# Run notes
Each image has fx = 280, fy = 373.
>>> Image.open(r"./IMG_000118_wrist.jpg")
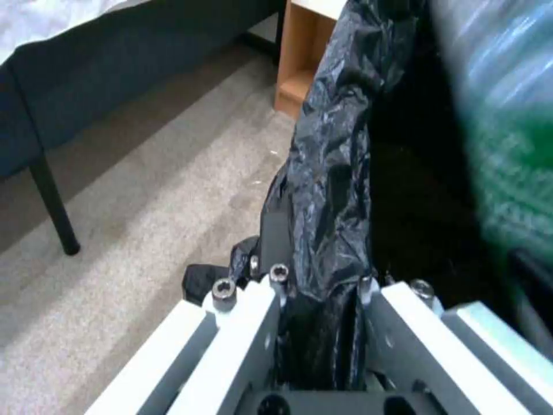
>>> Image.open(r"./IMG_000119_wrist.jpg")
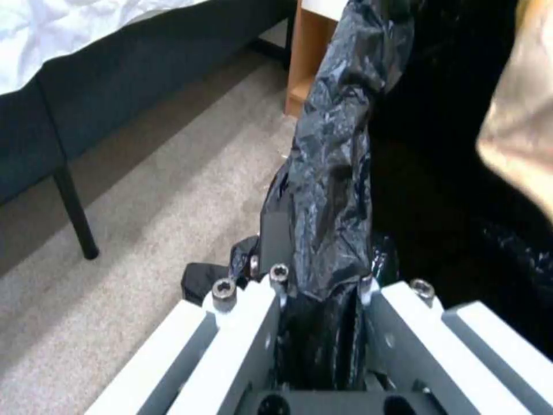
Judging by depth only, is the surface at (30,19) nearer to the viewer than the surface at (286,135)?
Yes
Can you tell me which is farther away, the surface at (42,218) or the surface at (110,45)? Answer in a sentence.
Of the surface at (42,218) and the surface at (110,45), the camera is farther from the surface at (42,218).
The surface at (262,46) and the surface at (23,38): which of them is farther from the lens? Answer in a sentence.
In terms of distance to the camera, between the surface at (262,46) and the surface at (23,38) the larger belongs to the surface at (262,46).
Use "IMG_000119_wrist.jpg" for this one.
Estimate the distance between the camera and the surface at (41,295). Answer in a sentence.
The estimated depth of the surface at (41,295) from the camera is 53.2 cm.
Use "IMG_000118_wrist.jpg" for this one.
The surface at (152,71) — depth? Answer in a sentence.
From the lens, the surface at (152,71) is about 59.0 cm away.
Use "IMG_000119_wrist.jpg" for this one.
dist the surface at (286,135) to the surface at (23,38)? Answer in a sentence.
From the surface at (286,135) to the surface at (23,38) it is 70.7 cm.
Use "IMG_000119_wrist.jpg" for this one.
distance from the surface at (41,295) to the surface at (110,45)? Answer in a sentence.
Taking depth into account, the surface at (41,295) and the surface at (110,45) are 37.7 cm apart.
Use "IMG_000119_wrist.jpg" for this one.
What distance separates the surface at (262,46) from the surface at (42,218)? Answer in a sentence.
Going straight from the surface at (262,46) to the surface at (42,218) covers 100.1 cm.
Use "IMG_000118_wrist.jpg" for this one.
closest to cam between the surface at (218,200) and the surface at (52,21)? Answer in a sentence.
Depth-wise, of the surface at (218,200) and the surface at (52,21), the nearer is the surface at (52,21).
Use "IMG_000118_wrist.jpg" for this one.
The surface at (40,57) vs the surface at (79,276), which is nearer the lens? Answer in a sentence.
The nearer to the camera, of the surface at (40,57) and the surface at (79,276), is the surface at (40,57).
